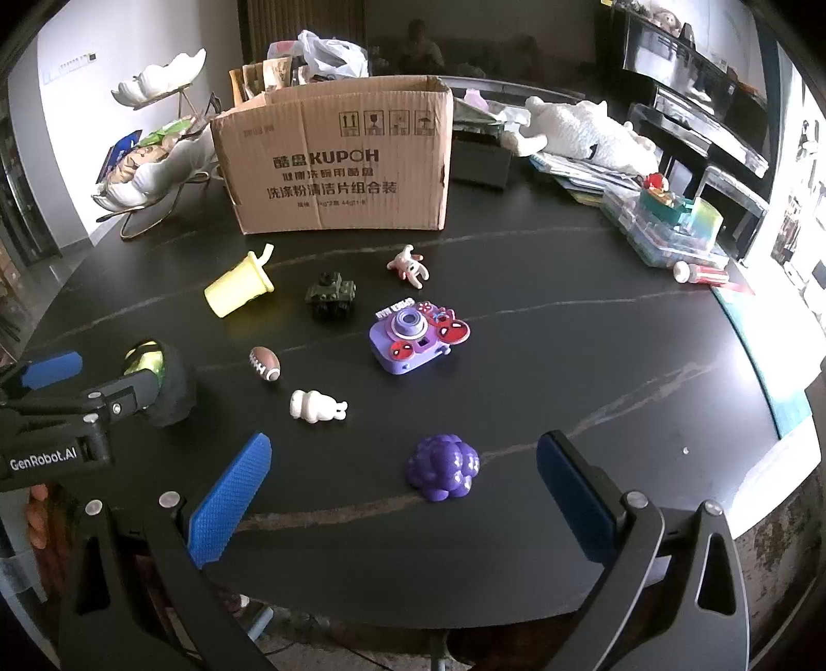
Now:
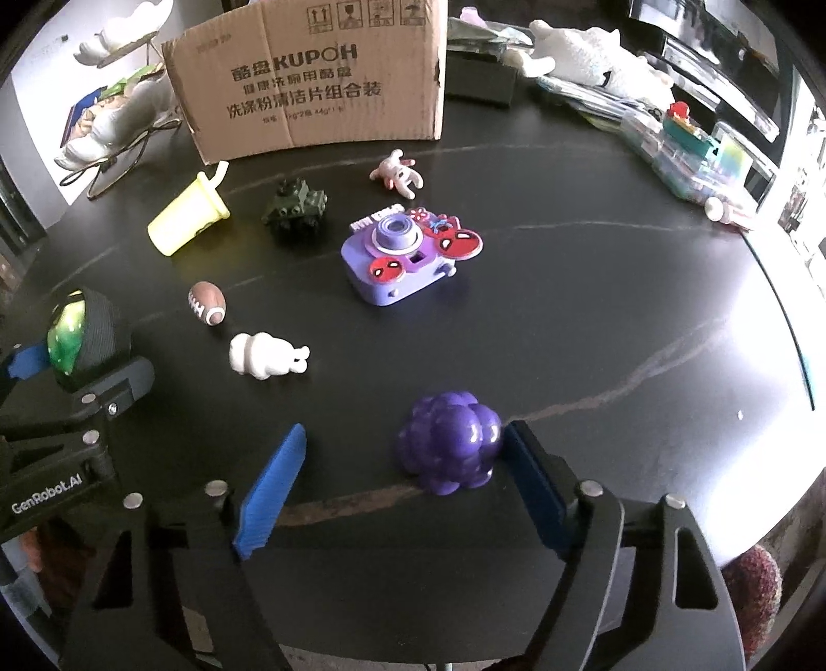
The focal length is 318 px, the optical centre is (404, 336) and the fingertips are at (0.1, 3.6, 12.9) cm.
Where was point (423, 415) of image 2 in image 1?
[424, 448]
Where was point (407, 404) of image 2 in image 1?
[413, 441]
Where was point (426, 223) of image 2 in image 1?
[430, 314]
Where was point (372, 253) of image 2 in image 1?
[392, 338]
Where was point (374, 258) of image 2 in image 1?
[393, 341]
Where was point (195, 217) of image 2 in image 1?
[246, 289]
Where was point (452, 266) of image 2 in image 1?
[447, 347]
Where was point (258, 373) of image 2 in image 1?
[311, 418]
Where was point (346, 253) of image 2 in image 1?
[373, 335]
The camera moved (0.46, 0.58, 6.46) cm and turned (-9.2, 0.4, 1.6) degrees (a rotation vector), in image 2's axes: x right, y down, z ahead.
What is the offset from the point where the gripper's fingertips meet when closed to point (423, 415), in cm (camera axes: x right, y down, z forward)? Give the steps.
Same point in image 1: (424, 448)
Lens distortion: too large to triangulate
Depth ≈ 10.6 cm
Right of the camera = (x − centre x) × depth ÷ focal length = (423 − 404) × 10.6 ÷ 318 = 0.6 cm
Down from the camera = (y − centre y) × depth ÷ focal length = (415 − 336) × 10.6 ÷ 318 = 2.6 cm
From the fingertips = (right, down, depth) − fingertips = (0.6, 2.6, 10.6) − (0.1, 3.6, 12.9) = (0.5, -1.0, -2.3) cm
Between the fingers? maybe
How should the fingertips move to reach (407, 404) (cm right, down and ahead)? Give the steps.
Same point in image 1: (413, 441)
Lens distortion: too large to triangulate
Depth ≈ 13.0 cm
Right of the camera = (x − centre x) × depth ÷ focal length = (407 − 404) × 13.0 ÷ 318 = 0.1 cm
Down from the camera = (y − centre y) × depth ÷ focal length = (404 − 336) × 13.0 ÷ 318 = 2.8 cm
From the fingertips = (right, down, depth) − fingertips = (0.1, 2.8, 13.0) − (0.1, 3.6, 12.9) = (0.0, -0.8, 0.1) cm
Between the fingers? yes
